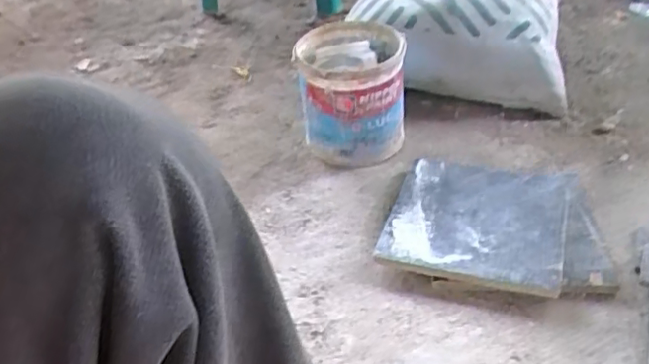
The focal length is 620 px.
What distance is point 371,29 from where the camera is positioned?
3.538 feet

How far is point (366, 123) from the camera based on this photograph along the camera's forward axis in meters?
1.030

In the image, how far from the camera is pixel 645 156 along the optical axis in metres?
1.068

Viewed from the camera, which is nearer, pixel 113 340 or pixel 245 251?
pixel 113 340

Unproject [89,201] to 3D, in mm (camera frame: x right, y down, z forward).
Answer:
(-83, 7, 218)

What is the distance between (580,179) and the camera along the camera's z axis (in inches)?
40.06

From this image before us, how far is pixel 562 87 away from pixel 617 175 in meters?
0.229

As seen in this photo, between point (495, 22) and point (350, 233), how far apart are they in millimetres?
544

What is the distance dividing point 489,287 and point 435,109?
0.486m

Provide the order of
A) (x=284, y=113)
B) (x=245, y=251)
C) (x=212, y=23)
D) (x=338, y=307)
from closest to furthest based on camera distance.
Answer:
(x=245, y=251)
(x=338, y=307)
(x=284, y=113)
(x=212, y=23)

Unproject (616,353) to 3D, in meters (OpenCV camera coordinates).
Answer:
(0.357, 0.210, 0.755)

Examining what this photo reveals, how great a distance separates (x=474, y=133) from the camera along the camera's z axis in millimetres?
1155

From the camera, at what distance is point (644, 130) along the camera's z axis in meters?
1.136

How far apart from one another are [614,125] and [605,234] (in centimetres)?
33.9

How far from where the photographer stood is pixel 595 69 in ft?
4.364

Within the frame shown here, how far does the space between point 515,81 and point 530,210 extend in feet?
1.173

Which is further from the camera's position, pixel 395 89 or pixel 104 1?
pixel 104 1

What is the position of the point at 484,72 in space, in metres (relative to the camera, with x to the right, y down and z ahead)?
(0.309, -0.211, 1.196)

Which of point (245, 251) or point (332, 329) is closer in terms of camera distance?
point (245, 251)

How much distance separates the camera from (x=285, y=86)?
1275 mm

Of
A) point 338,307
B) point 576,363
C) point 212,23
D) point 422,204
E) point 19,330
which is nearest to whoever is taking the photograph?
point 19,330

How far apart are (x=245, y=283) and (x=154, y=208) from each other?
9.7 centimetres

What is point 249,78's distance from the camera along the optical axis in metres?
1.332
